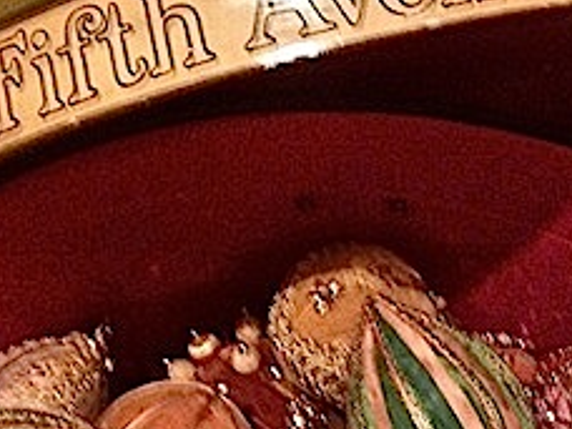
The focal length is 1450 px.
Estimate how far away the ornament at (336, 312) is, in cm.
51.8
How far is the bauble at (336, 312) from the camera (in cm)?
51.8
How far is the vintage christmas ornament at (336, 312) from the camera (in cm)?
51.8
